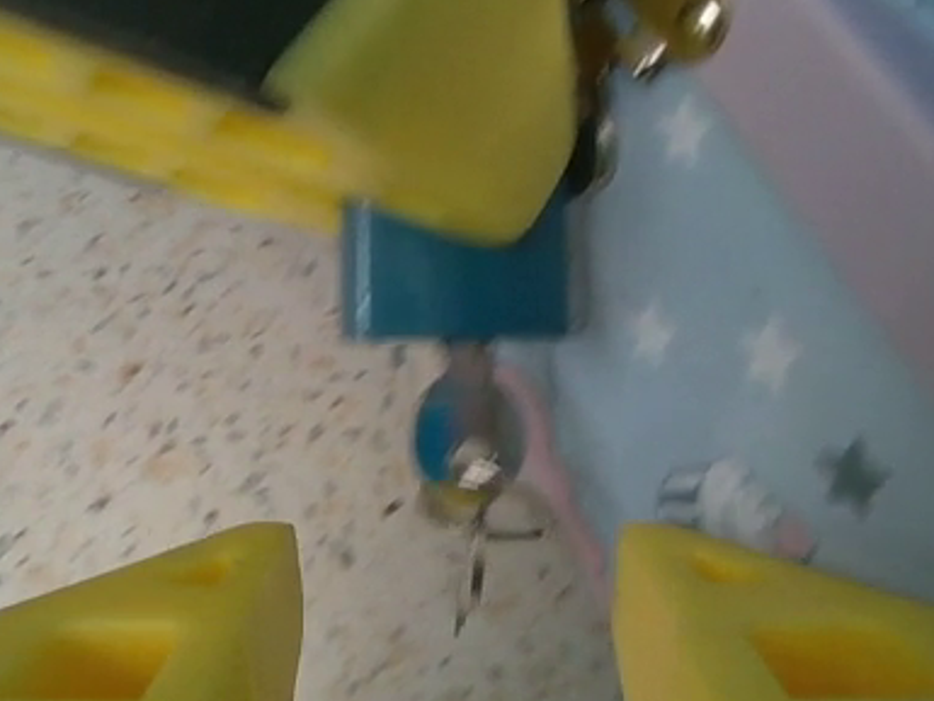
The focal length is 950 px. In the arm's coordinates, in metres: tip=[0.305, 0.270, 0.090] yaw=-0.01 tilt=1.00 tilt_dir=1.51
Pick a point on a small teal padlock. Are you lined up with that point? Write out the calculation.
Small teal padlock: at (459, 282)
Where the gripper would land, going straight down: (420, 662)
Offset right in the picture: about 0.000 m
Offset up in the picture: about 0.025 m
Picture right, in the arm's axes = (cos(yaw), sin(yaw)) = (cos(-0.01), sin(-0.01)) = (1.000, -0.010)
Picture up, in the arm's axes = (-sin(yaw), cos(yaw)) = (0.010, 1.000)
Move = offset right * picture right + offset up * picture up = 0.000 * (1.000, -0.010) + 0.025 * (0.010, 1.000) = (0.000, 0.025) m
Goal = tip + move = (0.305, 0.270) + (0.000, 0.025) = (0.305, 0.295) m
Length of the move = sqrt(0.000^2 + 0.025^2) = 0.025 m
Lined up (within 0.02 m)? 0.025 >= 0.02, so no
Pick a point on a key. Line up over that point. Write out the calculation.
Key: at (464, 440)
Where the gripper would land, going straight down: (420, 662)
Offset right in the picture: about 0.001 m
Offset up in the picture: about 0.013 m
Picture right, in the arm's axes = (cos(yaw), sin(yaw)) = (cos(-0.01), sin(-0.01)) = (1.000, -0.010)
Picture up, in the arm's axes = (-sin(yaw), cos(yaw)) = (0.010, 1.000)
Move = offset right * picture right + offset up * picture up = 0.001 * (1.000, -0.010) + 0.013 * (0.010, 1.000) = (0.001, 0.013) m
Goal = tip + move = (0.305, 0.270) + (0.001, 0.013) = (0.306, 0.283) m
Length of the move = sqrt(0.001^2 + 0.013^2) = 0.013 m
Already lined up (within 0.02 m)? 0.013 < 0.02, so yes
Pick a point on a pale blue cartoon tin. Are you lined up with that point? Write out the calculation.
Pale blue cartoon tin: at (876, 234)
Where the gripper would land, going straight down: (420, 662)
Offset right in the picture: about 0.034 m
Offset up in the picture: about 0.022 m
Picture right, in the arm's axes = (cos(yaw), sin(yaw)) = (cos(-0.01), sin(-0.01)) = (1.000, -0.010)
Picture up, in the arm's axes = (-sin(yaw), cos(yaw)) = (0.010, 1.000)
Move = offset right * picture right + offset up * picture up = 0.034 * (1.000, -0.010) + 0.022 * (0.010, 1.000) = (0.034, 0.022) m
Goal = tip + move = (0.305, 0.270) + (0.034, 0.022) = (0.339, 0.292) m
Length of the move = sqrt(0.034^2 + 0.022^2) = 0.040 m
Lined up (within 0.02 m)? 0.040 >= 0.02, so no
